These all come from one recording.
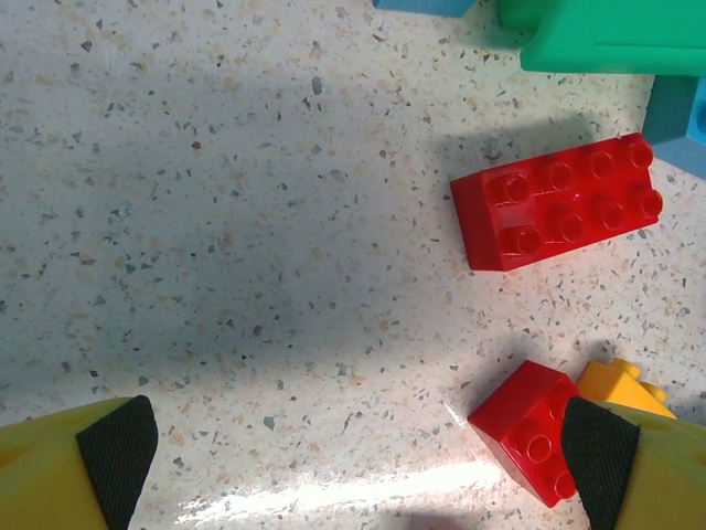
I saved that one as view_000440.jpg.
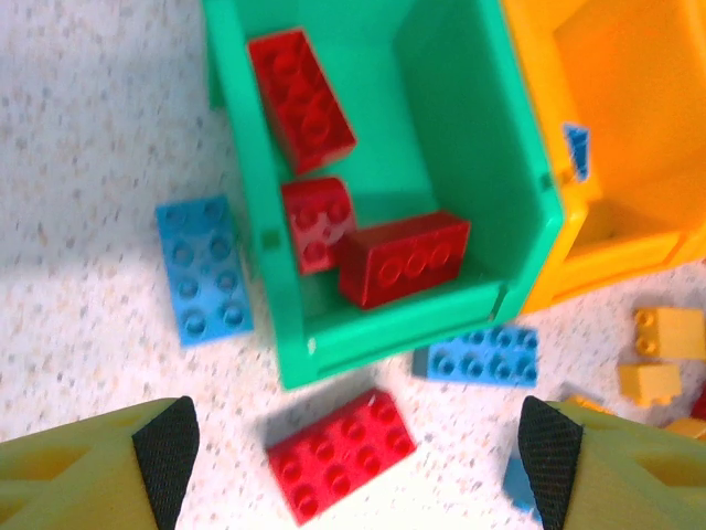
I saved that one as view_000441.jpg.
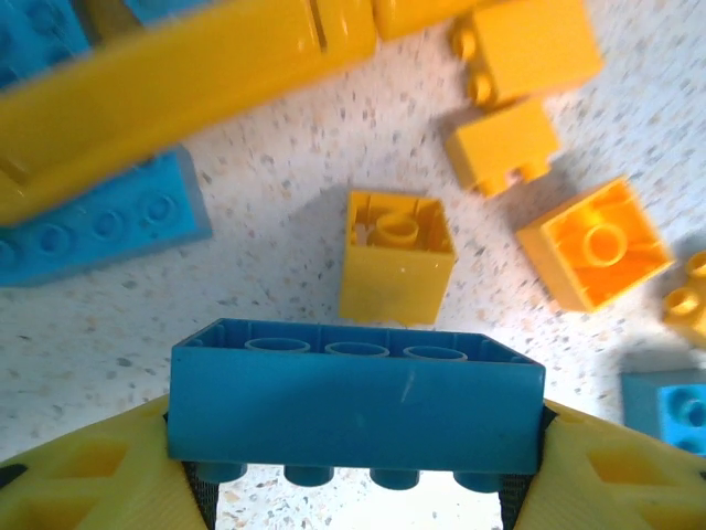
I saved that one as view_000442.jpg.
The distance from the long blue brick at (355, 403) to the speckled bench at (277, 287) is 8 cm.
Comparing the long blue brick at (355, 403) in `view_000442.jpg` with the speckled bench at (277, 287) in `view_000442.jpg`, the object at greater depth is the speckled bench.
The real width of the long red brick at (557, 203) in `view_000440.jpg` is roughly 3 cm.
